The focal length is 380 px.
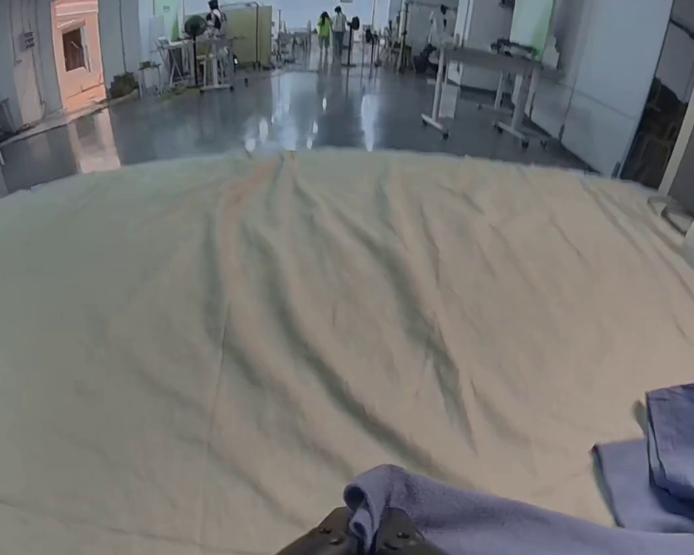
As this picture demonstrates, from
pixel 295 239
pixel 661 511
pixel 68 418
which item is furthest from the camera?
pixel 295 239

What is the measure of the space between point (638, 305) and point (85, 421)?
643mm

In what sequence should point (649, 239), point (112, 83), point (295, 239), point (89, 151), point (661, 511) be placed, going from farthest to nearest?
point (112, 83)
point (89, 151)
point (649, 239)
point (295, 239)
point (661, 511)

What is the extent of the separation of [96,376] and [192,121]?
3.830 metres

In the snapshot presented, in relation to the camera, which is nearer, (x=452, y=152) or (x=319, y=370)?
(x=319, y=370)

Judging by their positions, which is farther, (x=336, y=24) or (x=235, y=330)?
(x=336, y=24)

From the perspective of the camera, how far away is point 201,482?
0.738 ft

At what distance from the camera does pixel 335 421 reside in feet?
0.885

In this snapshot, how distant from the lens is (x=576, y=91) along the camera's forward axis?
9.134 ft

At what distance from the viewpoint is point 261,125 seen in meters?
3.155

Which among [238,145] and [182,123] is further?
[182,123]

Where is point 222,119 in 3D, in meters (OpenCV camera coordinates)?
(-1.223, -1.581, 3.437)

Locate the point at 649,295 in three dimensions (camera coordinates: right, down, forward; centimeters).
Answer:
(43.2, 0.7, 42.9)

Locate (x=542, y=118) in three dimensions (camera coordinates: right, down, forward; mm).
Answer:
(2006, -1792, 3504)

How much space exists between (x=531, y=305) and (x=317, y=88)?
15.935ft

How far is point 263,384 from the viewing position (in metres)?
0.297

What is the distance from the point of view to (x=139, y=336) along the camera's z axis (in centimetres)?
34.0

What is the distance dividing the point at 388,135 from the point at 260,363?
2.802m

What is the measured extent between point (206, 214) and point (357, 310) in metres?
0.311

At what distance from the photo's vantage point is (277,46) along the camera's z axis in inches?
225.11

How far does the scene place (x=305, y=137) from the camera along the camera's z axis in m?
2.793

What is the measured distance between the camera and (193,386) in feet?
0.964

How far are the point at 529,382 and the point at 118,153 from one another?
3597mm
